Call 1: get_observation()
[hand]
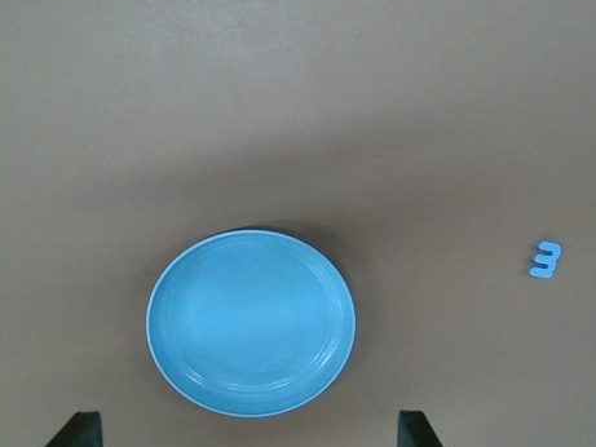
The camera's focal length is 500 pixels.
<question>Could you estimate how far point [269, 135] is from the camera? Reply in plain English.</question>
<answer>45.0 cm from the camera.</answer>
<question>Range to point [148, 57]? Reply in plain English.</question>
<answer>Point [148, 57] sits about 42.4 cm away.</answer>
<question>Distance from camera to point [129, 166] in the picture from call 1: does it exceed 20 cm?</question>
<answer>yes</answer>
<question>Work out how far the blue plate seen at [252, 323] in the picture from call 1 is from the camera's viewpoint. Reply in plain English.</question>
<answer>The camera is 49.0 cm from the blue plate seen at [252, 323] in the picture from call 1.</answer>
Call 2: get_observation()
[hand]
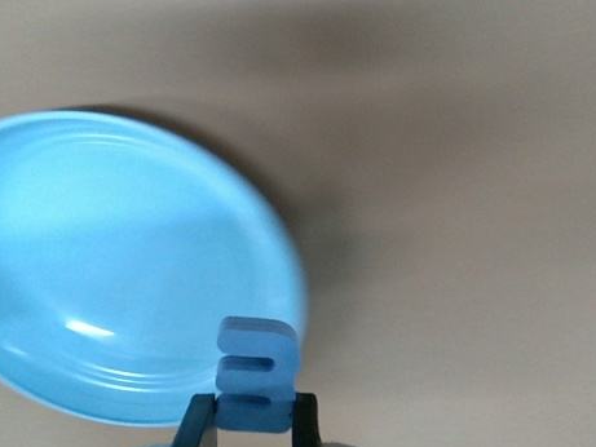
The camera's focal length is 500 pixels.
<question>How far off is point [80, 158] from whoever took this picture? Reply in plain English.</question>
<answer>It's 23.4 cm away.</answer>
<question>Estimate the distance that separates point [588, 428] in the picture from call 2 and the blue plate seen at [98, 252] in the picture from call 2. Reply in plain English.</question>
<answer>Approximately 32.4 cm.</answer>
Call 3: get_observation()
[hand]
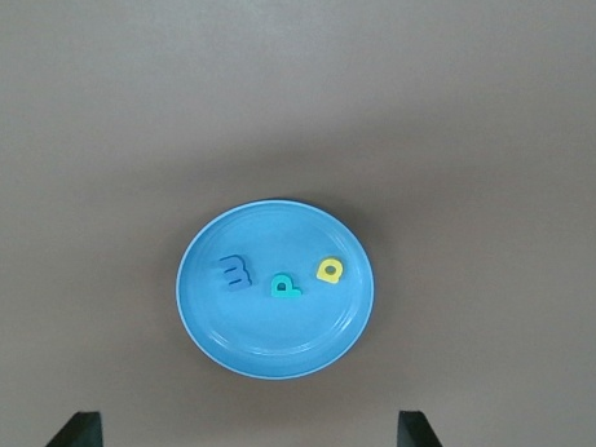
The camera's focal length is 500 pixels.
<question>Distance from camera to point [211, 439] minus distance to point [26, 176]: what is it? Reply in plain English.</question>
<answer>Roughly 9.9 cm farther from the camera.</answer>
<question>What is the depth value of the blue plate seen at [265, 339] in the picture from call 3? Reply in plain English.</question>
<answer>It's roughly 53.2 cm from the lens.</answer>
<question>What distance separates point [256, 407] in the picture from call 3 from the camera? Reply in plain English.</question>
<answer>Maybe 56.7 cm.</answer>
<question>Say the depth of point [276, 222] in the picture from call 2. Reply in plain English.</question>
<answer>Its depth is about 23.5 cm.</answer>
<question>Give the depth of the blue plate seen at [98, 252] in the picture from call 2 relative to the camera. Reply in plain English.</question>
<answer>About 26.0 cm from the camera.</answer>
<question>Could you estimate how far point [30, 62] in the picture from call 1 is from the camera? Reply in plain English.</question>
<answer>41.7 cm.</answer>
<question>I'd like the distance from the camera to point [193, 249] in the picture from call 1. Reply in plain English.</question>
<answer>About 45.1 cm.</answer>
